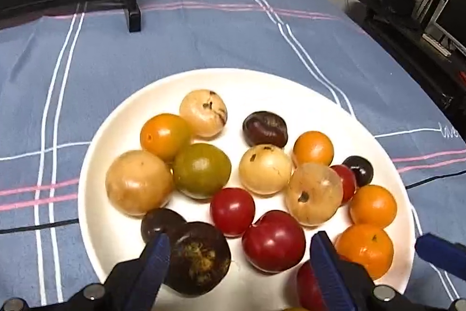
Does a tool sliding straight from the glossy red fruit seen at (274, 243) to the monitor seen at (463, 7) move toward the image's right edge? yes
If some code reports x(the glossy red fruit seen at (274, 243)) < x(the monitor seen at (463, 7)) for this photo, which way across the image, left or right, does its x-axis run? right
